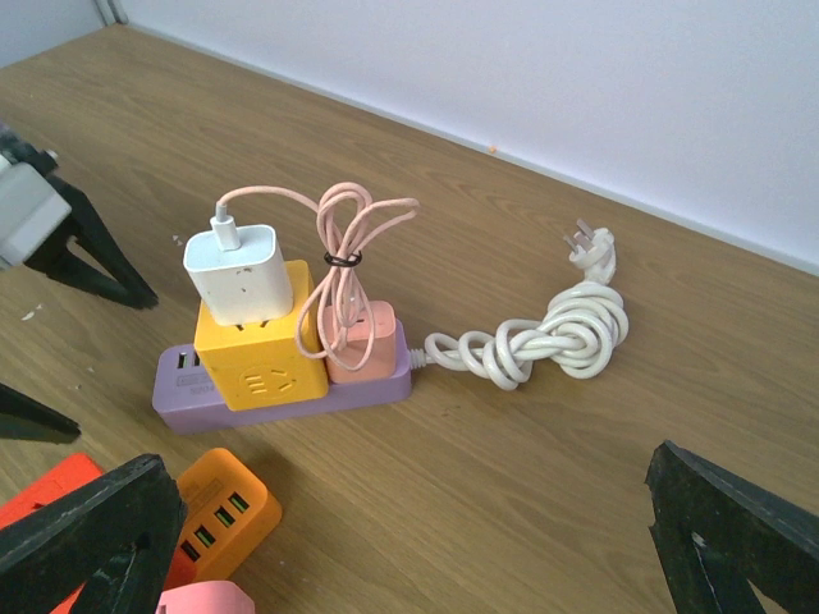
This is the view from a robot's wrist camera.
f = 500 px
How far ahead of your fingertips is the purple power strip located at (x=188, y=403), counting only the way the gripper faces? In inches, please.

Approximately 7 in.

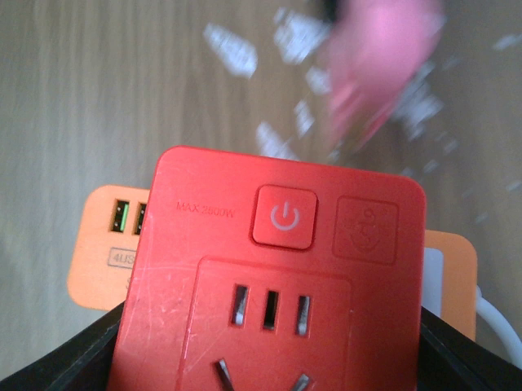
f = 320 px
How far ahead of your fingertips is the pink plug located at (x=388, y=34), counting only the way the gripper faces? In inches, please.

Approximately 2 in.

